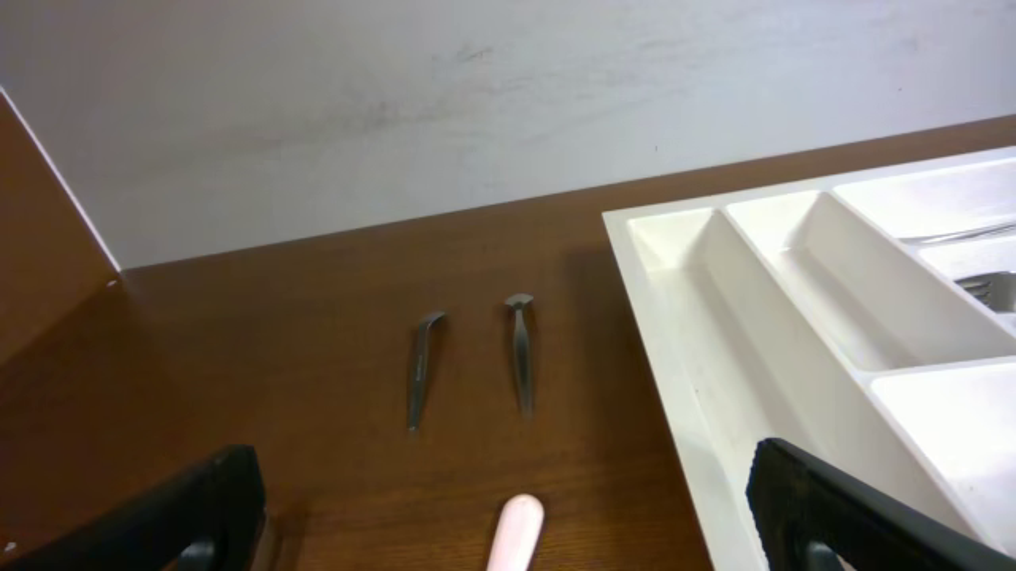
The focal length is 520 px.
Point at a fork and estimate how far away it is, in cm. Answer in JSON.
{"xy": [989, 286], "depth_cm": 34.1}
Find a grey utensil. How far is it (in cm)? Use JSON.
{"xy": [516, 302], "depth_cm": 43.1}
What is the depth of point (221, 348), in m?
0.46
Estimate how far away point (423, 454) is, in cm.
31.4
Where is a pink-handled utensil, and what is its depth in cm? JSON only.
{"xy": [519, 522], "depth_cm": 25.7}
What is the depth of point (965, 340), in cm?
27.0
